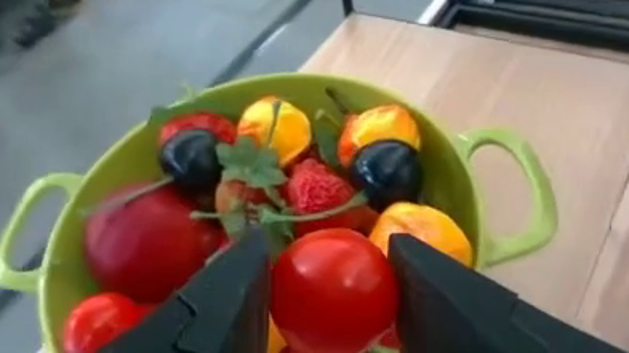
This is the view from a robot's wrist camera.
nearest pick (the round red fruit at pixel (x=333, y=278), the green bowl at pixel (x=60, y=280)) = round red fruit
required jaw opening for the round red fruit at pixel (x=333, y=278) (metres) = 0.023
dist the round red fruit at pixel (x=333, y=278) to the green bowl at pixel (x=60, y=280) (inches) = 4.9
